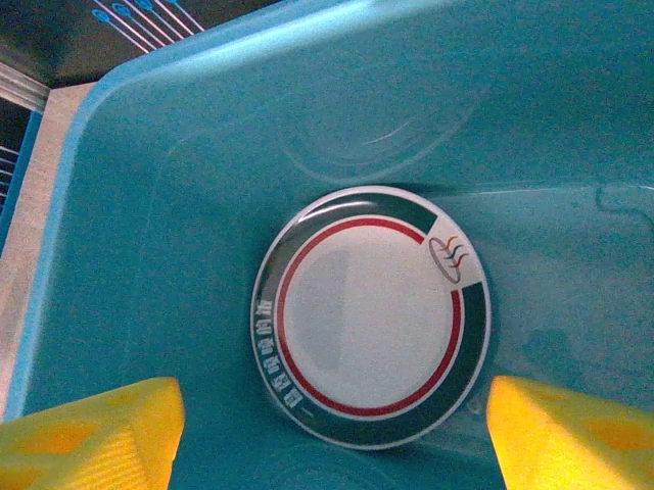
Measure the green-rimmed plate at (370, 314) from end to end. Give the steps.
Real size ≈ 18.1 cm
Endpoints: (370, 186), (370, 450)
Size in the image = 450 − 186 = 264 px
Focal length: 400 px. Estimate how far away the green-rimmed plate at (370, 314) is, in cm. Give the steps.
Distance = focal length × real size / size in the image = 400 × 18.1 / 264 = 27.4 cm
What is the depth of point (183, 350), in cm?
26.8
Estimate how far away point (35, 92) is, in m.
0.652
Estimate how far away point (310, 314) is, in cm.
30.5
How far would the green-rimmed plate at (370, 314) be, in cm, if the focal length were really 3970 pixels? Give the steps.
Distance = focal length × real size / size in the image = 3970 × 18.1 / 264 = 272.2 cm
